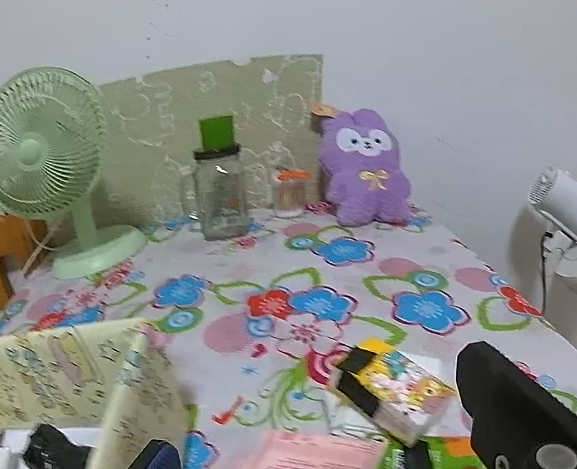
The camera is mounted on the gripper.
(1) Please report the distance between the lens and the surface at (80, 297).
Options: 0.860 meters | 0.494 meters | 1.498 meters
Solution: 0.494 meters
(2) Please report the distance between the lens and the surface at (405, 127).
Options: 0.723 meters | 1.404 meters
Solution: 0.723 meters
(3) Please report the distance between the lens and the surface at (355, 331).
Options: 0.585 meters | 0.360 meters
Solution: 0.360 meters
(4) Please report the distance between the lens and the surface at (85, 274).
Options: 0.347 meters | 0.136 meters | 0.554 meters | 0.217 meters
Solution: 0.554 meters
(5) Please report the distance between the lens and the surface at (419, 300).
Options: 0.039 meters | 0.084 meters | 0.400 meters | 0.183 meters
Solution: 0.400 meters
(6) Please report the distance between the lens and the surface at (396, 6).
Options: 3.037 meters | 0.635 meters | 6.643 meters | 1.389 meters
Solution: 0.635 meters
